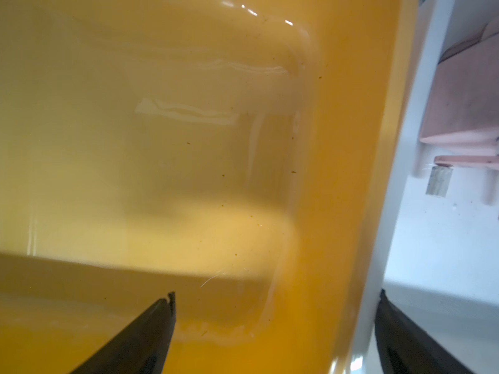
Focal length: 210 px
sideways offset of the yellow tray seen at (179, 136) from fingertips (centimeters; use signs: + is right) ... -5.8
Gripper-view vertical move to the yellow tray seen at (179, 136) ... up
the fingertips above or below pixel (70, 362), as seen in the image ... above
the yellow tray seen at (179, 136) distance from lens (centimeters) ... 13.8
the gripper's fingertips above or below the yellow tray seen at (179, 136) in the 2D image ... below
